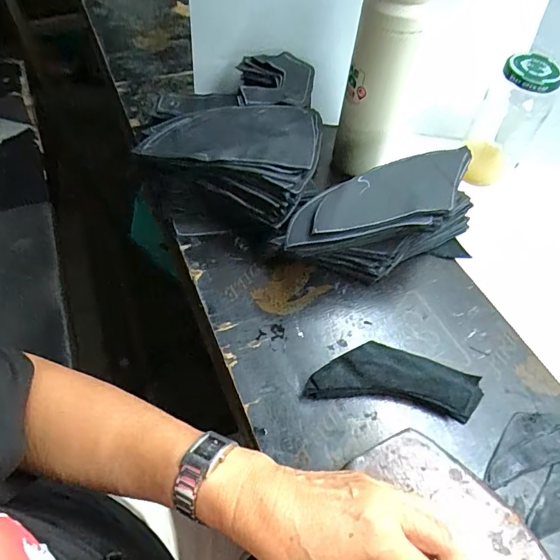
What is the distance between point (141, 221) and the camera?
2.729 feet

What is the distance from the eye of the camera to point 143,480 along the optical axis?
11.80 inches

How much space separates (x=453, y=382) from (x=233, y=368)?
0.19 m

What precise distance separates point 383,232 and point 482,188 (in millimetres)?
206

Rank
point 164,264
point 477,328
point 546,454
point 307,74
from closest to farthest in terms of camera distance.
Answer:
point 546,454, point 477,328, point 307,74, point 164,264

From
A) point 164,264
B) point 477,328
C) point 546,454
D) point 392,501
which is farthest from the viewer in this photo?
point 164,264

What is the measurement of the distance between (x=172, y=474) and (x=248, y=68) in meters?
0.43

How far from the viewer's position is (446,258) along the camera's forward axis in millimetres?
472

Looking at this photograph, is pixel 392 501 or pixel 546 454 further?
pixel 546 454

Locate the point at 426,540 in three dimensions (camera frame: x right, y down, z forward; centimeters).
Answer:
(9.0, 16.0, 27.1)

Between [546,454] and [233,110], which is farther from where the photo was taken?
[233,110]

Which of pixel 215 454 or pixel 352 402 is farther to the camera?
pixel 352 402

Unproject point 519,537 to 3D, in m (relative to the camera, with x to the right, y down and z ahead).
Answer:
(0.170, 0.183, 0.313)

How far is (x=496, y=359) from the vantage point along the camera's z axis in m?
0.41

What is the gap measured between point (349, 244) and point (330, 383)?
0.13m

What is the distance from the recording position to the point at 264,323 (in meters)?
0.42

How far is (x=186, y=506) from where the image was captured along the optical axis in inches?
11.32

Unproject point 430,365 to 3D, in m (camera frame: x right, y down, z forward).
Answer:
(0.131, 0.075, 0.385)

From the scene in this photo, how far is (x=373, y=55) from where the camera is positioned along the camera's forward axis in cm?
40.3

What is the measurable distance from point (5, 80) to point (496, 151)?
4.052 ft

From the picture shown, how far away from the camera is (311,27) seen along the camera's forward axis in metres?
0.56

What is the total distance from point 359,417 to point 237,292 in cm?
16.3

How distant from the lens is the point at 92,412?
314 mm
